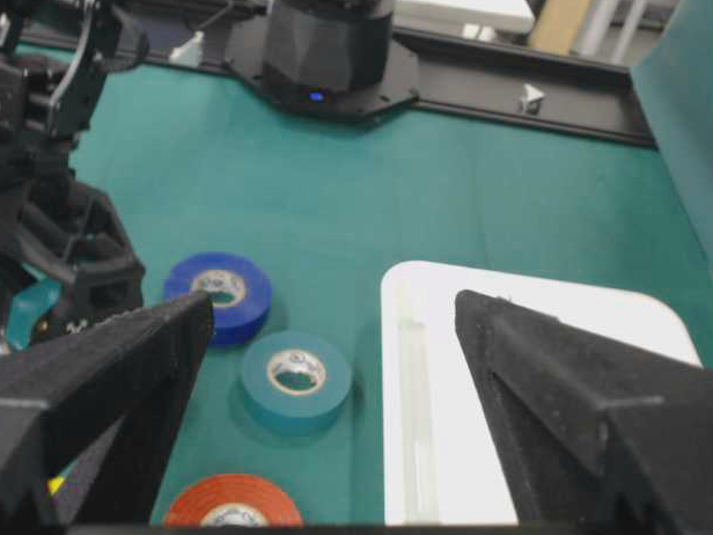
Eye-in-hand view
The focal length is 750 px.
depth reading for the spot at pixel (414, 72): 791 millimeters
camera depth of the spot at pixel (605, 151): 782 millimeters
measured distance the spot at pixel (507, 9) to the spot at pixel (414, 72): 437 millimeters
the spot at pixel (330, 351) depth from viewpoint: 481 millimeters
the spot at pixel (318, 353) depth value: 478 millimeters
